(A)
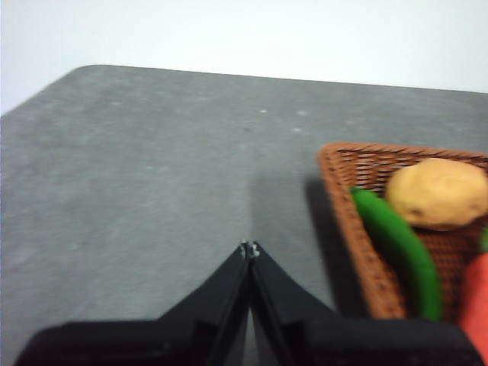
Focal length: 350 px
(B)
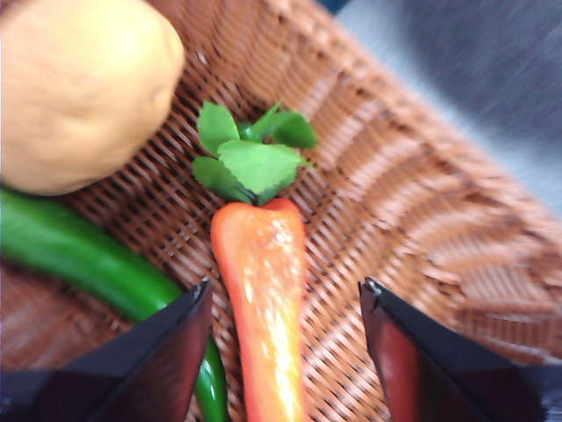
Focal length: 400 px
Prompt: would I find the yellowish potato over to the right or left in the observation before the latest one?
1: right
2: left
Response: 1

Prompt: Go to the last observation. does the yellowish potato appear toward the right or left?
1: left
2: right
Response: 1

